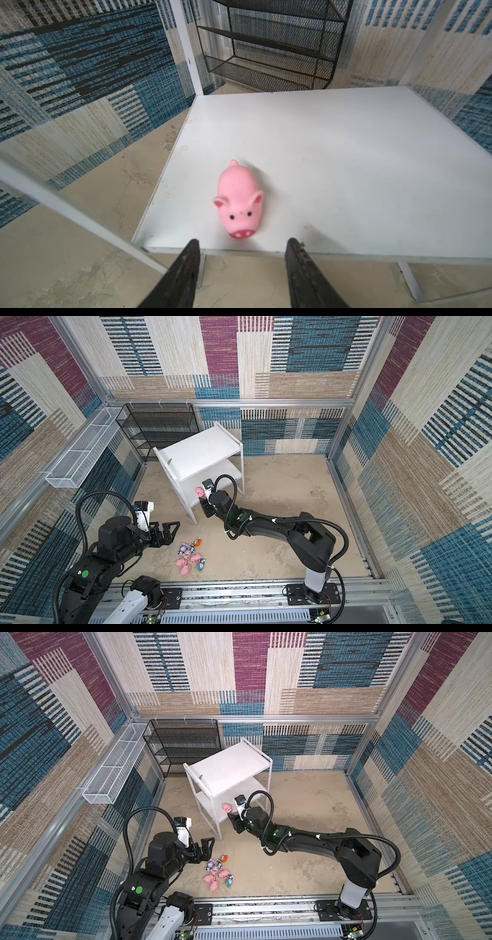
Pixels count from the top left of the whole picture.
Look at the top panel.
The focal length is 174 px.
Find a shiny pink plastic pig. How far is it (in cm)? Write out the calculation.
Pixel: (238, 203)
Endpoints: (217, 194), (262, 207)
Size in pixels = √((262 − 217)² + (207 − 194)²) = 47 px
Physical size ≈ 3.2 cm
Distance = focal length × physical size / size in pixels = 174 × 3.2 / 47 = 11.8 cm
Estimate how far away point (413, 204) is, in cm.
12.5
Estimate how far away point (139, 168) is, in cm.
39.6
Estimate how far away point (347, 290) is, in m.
0.23
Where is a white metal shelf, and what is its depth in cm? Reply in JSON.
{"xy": [346, 160], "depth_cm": 15.7}
